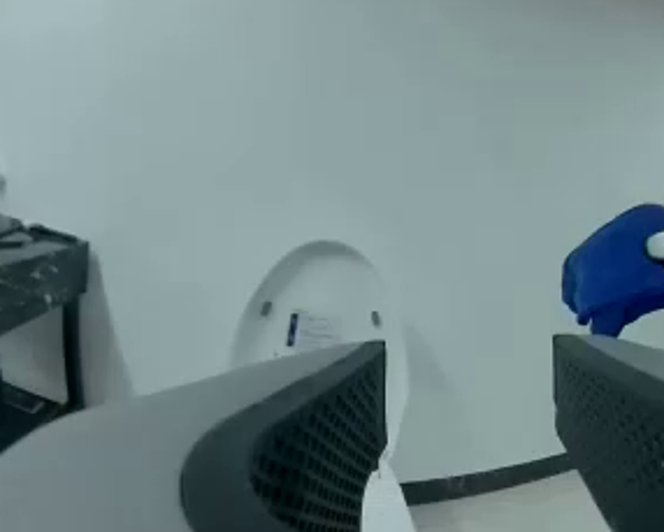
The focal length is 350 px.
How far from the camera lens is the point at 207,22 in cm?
93.1

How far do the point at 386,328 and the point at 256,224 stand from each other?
455 millimetres

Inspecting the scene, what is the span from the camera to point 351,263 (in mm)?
979

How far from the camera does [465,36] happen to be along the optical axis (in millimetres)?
910

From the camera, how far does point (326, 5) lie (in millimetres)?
912

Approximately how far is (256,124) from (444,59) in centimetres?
60.4

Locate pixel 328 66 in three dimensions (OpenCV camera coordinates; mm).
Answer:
(-43, -568, 945)

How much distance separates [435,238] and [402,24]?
2.240 feet

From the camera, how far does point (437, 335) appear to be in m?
1.07

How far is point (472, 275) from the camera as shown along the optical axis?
104.3 cm

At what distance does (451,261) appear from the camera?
1.03m

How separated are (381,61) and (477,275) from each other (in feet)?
2.39

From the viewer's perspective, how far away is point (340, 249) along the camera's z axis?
96.4cm

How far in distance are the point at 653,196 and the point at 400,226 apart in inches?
42.89

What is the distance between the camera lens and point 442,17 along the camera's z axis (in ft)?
2.96

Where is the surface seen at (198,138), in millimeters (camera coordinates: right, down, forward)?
(-390, -333, 990)

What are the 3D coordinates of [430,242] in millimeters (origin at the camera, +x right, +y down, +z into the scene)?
(285, -63, 1022)

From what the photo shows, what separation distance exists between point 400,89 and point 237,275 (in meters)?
0.71
